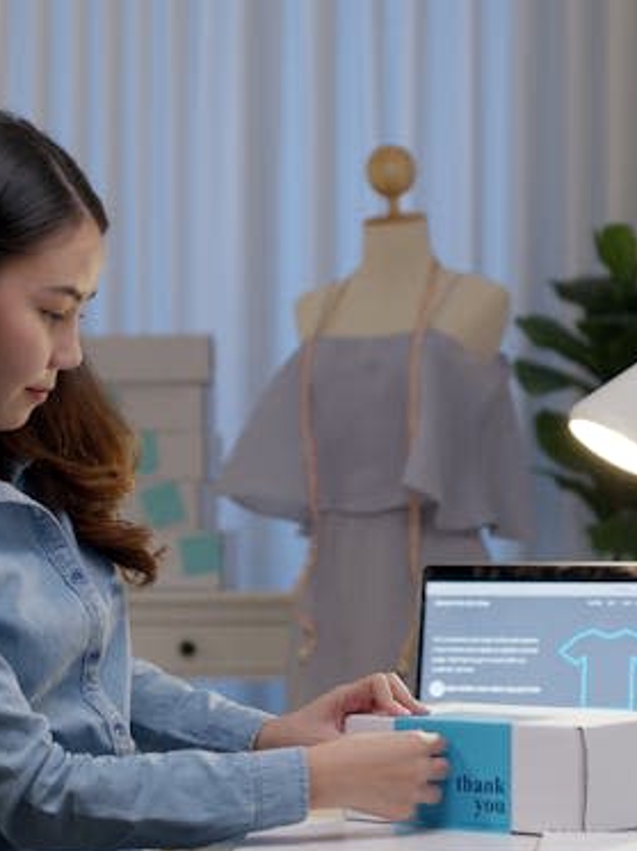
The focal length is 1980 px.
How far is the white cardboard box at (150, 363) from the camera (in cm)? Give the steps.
Endpoints: (89, 361), (215, 359)
Actual size ≈ 24.5 cm
Size in the image = √((215 - 89)² + (361 - 359)²) = 126 px
Depth = focal length × actual size / size in the image = 1980 × 24.5 / 126 = 385.0 cm
